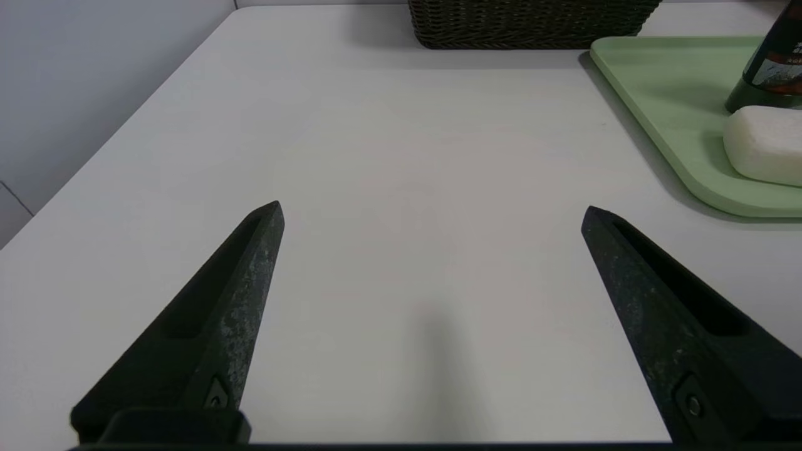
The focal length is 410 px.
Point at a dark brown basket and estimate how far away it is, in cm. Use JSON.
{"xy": [458, 24], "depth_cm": 40.7}
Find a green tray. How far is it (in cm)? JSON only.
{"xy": [672, 76], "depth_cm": 37.7}
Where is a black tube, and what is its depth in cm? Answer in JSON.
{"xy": [769, 83], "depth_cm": 29.7}
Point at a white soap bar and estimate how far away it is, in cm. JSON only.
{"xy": [764, 127], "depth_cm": 26.2}
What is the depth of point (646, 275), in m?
0.090
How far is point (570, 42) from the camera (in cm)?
42.3
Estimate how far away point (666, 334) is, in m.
0.083
